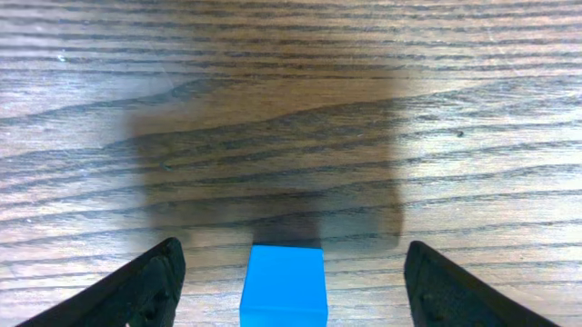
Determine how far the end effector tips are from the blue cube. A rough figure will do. 1 cm.
